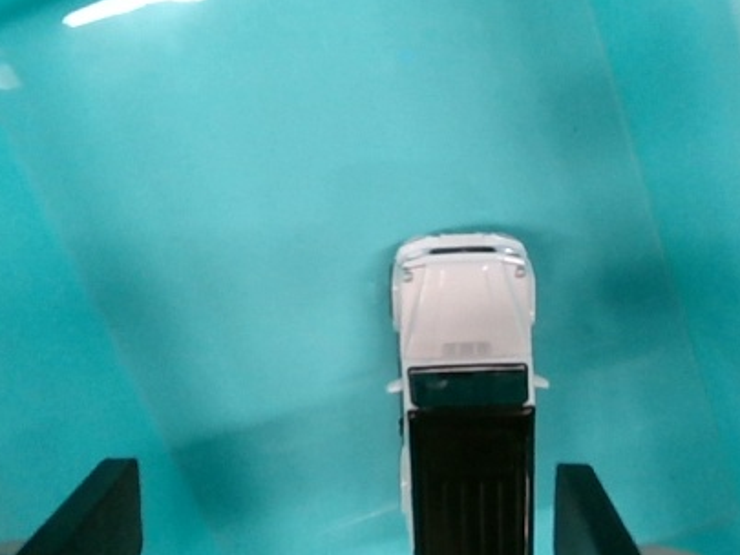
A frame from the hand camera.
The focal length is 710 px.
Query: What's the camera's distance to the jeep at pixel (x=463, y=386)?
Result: 239 mm.
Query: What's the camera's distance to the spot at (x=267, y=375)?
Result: 297 mm.
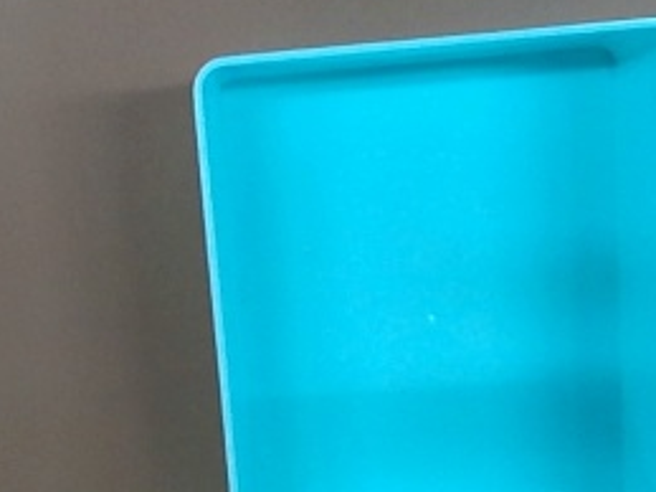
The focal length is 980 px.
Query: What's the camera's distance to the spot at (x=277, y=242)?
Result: 564 mm.
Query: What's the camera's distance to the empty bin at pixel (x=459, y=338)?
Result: 588 mm.
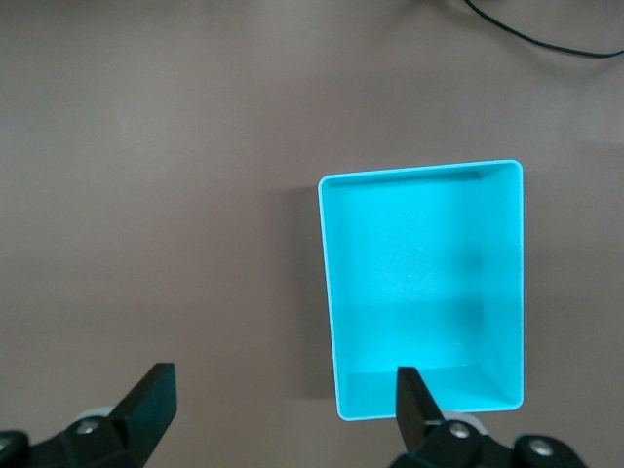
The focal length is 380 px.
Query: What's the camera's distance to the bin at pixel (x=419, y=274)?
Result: 567 mm.
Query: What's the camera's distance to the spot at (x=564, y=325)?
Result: 571 mm.
